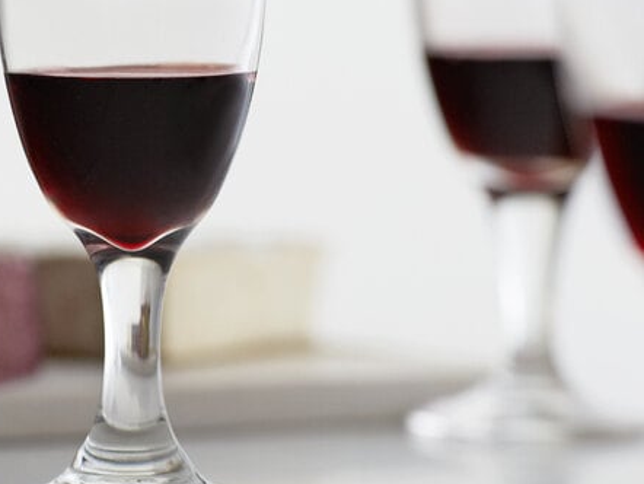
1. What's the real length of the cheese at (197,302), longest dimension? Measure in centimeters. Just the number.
6.9
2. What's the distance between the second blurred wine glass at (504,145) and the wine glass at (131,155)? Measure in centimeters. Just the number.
17.2
